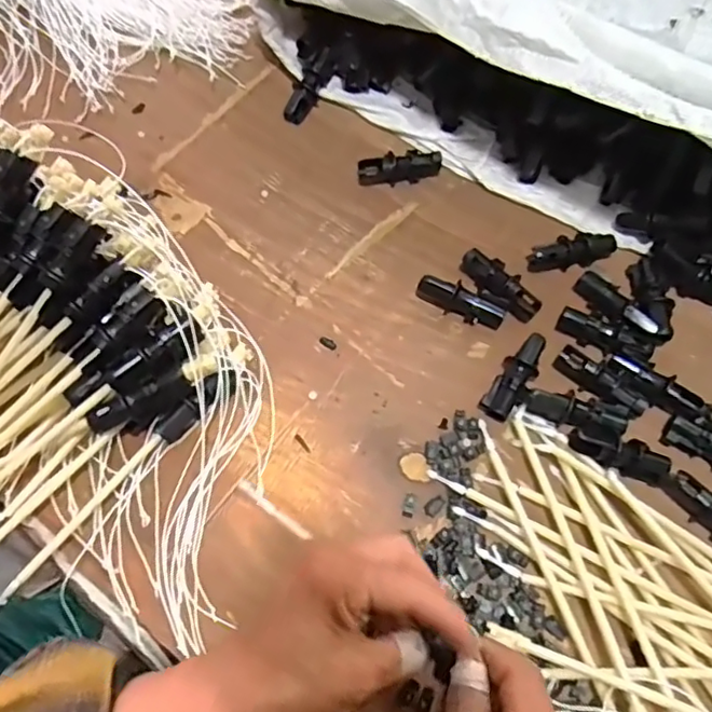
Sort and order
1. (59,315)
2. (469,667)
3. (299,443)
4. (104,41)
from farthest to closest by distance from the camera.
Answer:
(104,41), (299,443), (59,315), (469,667)

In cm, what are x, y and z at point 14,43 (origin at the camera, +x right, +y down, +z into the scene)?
(-30.4, -27.8, 56.5)

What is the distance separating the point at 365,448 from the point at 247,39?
0.39 meters

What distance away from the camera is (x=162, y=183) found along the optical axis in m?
0.52

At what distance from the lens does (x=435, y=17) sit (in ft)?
1.43

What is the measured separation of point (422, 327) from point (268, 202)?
0.544ft

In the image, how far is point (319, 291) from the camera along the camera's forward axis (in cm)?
48.7

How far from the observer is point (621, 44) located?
1.391 feet

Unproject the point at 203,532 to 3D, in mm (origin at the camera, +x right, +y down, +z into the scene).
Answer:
(-99, 115, 413)

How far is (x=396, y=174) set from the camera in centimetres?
51.3

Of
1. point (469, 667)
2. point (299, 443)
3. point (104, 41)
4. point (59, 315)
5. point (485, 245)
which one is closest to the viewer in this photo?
point (469, 667)

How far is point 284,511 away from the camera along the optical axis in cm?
41.9

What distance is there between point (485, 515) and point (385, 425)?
0.09 meters

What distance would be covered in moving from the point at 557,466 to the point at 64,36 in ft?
1.82

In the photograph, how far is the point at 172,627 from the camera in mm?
386

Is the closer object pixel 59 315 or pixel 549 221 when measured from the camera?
pixel 59 315

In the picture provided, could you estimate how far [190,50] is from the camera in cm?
56.3

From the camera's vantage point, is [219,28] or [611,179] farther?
[219,28]

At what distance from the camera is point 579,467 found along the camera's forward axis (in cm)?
42.4

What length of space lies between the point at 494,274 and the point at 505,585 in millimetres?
219

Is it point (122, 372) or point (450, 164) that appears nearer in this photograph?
point (122, 372)

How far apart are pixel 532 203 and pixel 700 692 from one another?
0.36 meters

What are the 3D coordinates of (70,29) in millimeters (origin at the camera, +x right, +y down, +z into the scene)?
(-255, -292, 567)
